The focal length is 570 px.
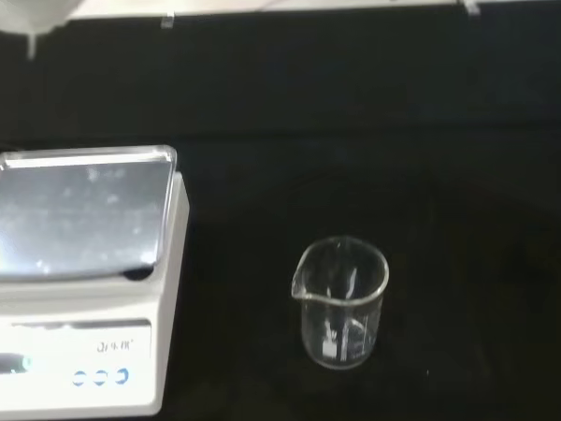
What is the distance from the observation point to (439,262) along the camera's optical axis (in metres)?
0.553

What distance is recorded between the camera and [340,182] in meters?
0.637

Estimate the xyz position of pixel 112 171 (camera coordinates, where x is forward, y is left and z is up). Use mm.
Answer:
(548, 160, 37)

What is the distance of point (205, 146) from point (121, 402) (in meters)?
0.338

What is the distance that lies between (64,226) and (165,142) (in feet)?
0.729

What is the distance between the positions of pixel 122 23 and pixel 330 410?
2.299 ft

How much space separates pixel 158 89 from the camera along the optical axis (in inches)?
30.49

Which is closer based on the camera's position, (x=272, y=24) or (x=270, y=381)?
(x=270, y=381)

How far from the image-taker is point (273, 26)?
892 mm

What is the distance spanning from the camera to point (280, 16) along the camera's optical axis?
914 millimetres

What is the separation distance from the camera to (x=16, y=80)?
2.604 feet

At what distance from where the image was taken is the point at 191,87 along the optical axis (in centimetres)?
77.7

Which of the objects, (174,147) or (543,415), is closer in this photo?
(543,415)

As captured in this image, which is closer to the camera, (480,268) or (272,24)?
(480,268)

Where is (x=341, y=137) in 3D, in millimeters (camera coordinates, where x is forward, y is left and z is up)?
(694, -75, 89)

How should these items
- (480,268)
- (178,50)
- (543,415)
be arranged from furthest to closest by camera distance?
(178,50), (480,268), (543,415)

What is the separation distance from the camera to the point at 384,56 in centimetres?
82.4

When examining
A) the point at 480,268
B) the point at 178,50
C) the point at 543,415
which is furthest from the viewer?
the point at 178,50

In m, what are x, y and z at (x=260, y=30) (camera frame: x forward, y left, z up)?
(0.883, 0.031, 0.278)

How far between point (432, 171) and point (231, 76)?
1.039 feet

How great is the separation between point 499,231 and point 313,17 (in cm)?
49.5

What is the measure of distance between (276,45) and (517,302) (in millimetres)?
517

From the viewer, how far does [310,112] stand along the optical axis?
73.2 cm
